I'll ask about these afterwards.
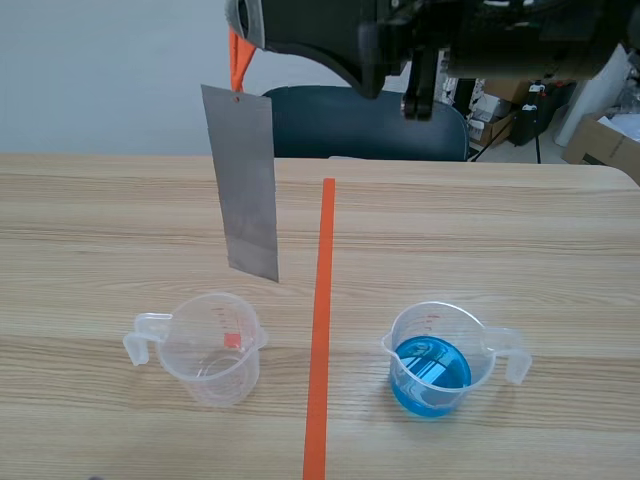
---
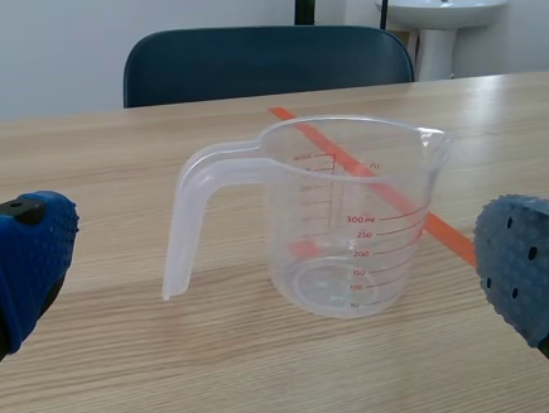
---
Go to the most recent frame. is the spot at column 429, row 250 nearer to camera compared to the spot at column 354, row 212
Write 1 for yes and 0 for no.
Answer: 0
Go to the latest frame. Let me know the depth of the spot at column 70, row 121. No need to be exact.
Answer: 59 cm
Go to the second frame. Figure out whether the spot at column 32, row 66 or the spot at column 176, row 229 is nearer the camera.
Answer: the spot at column 176, row 229
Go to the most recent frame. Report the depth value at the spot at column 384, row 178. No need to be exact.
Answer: 21 cm
